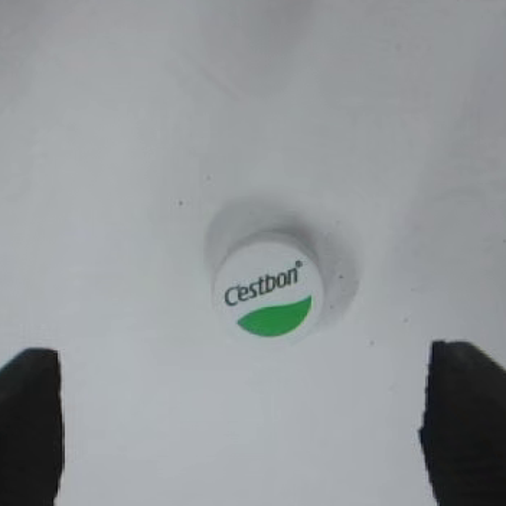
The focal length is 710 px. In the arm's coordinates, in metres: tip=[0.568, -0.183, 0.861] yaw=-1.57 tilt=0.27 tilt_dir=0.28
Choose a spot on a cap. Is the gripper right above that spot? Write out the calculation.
Cap: pixel (270, 290)
Going straight down, the gripper lands at: (259, 312)
Gap right in the image ≈ 0.003 m
Gap up in the image ≈ 0.006 m
Image right, in the arm's axes = (cos(yaw), sin(yaw)) = (cos(-1.57), sin(-1.57)) = (0.001, -1.000)
Image up, in the arm's axes = (-sin(yaw), cos(yaw)) = (1.000, 0.001)
Move = gap right × image right + gap up × image up = 0.003 × (0.001, -1.000) + 0.006 × (1.000, 0.001) = (0.006, -0.003) m
New position = tip + move = (0.568, -0.183) + (0.006, -0.003) = (0.574, -0.186) m
Distance to move = √(0.006² + (-0.003)²) = 0.007 m
Lined up (within 0.02 m)? 0.007 < 0.02, so yes
